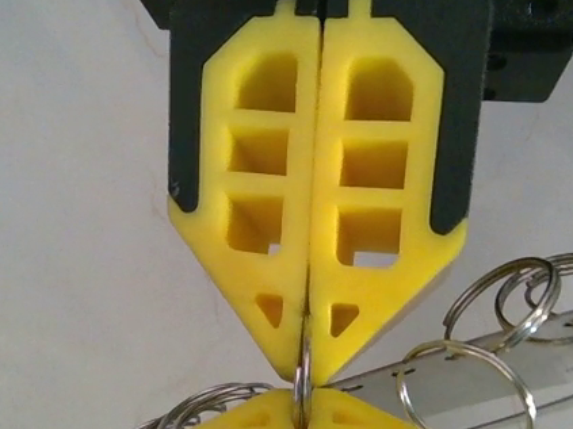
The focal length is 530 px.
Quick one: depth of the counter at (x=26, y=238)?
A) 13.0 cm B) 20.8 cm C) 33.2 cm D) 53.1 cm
C) 33.2 cm
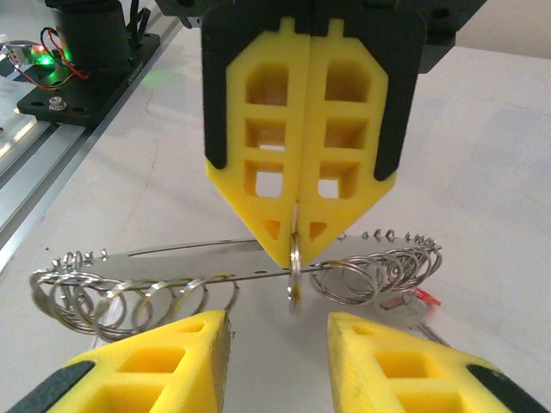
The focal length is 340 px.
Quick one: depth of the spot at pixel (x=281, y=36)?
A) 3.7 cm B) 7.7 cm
B) 7.7 cm
